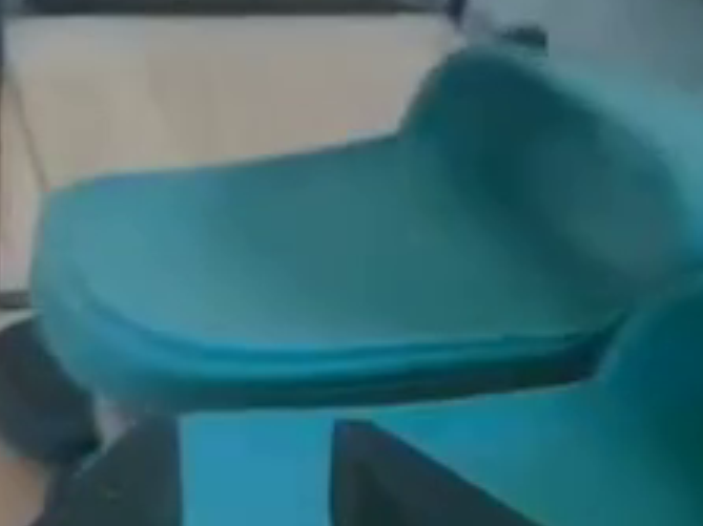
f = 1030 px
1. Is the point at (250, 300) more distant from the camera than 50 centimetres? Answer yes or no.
No
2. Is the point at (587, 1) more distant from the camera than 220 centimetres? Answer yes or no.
Yes
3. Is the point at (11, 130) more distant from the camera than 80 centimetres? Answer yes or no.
No
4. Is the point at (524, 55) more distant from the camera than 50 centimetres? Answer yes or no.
No
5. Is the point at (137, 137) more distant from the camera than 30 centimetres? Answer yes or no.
Yes
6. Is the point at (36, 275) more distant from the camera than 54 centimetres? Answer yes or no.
No
